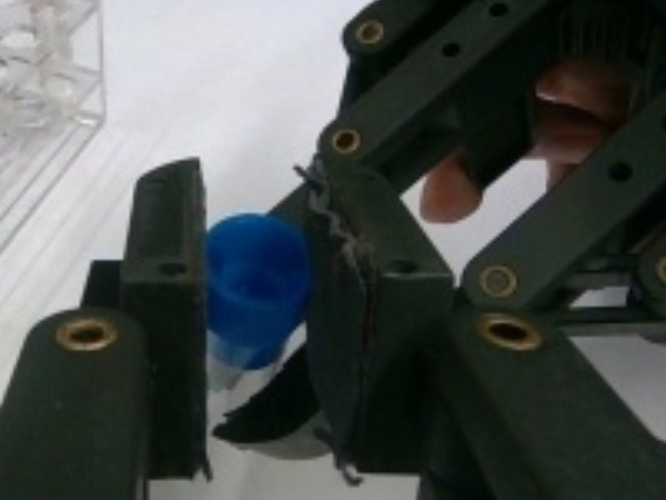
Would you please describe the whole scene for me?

The view looks past the dark jaws of a gripper, with a small blue-topped object visible between them above a white surface. A clear plastic structure stands at the upper left. At the upper right, a person's fingers can be seen behind another dark mechanism with brass-coloured joints.

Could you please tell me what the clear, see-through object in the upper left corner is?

It looks like a transparent plastic rack or box.

Range to the blue screw cap at pixel (x=254, y=281)?

roughly 99 mm

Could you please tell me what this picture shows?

A dark gripper's jaws are positioned around a small blue-topped object over a white surface, with another dark linkage mechanism and a person's fingers behind it.

